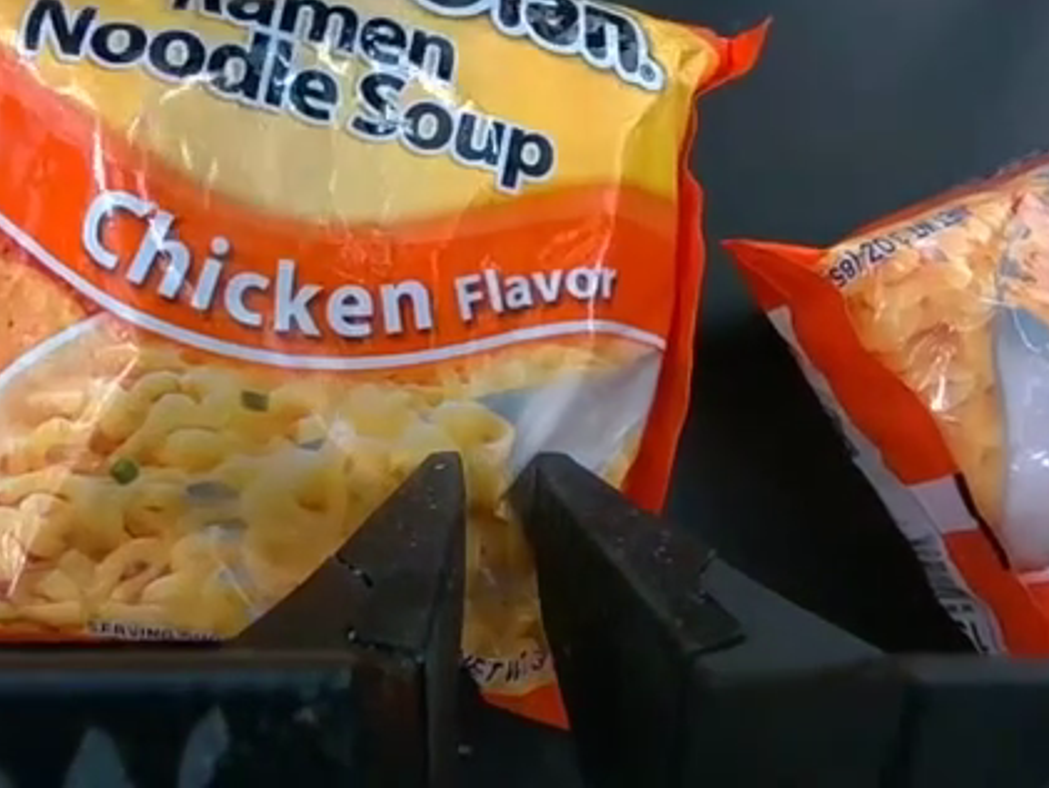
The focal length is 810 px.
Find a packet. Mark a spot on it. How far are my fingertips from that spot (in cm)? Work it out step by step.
Where the fingertips would meet: pixel (500, 488), depth ≈ 11.0 cm
Packet: pixel (997, 327), depth ≈ 11.9 cm
Ahead = object depth - fingertip depth = 11.9 - 11.0 = 0.9 cm
Right of the fingertips ≈ 7.5 cm
Down from the fingertips ≈ -2.2 cm
Total distance = √(ahead² + right² + down²) = √(0.9² + 7.5² + (-2.2)²) = 7.9 cm
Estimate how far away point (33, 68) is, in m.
0.10
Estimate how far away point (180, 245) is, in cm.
9.9
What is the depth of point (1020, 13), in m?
0.19
